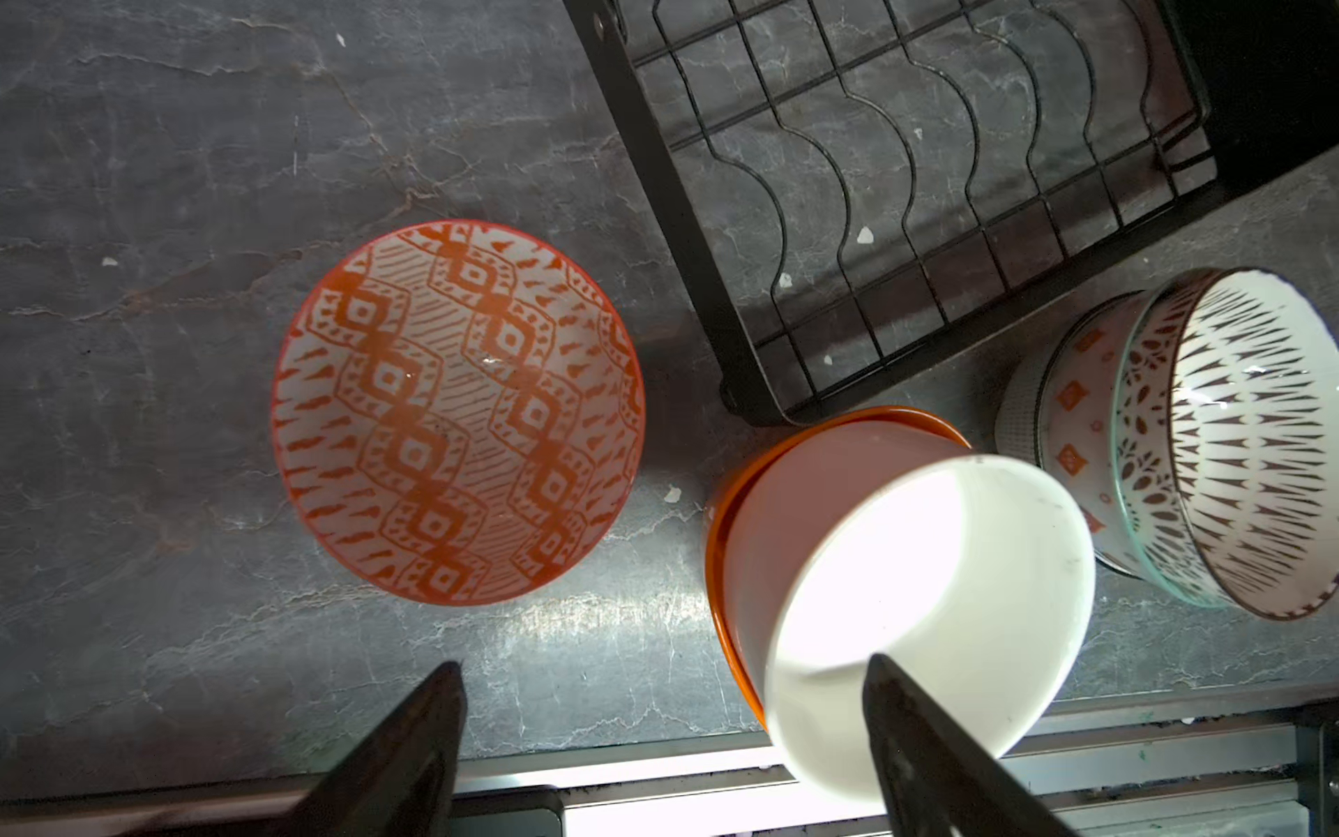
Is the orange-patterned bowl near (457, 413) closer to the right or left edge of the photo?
Left

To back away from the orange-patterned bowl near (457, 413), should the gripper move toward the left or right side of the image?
Right

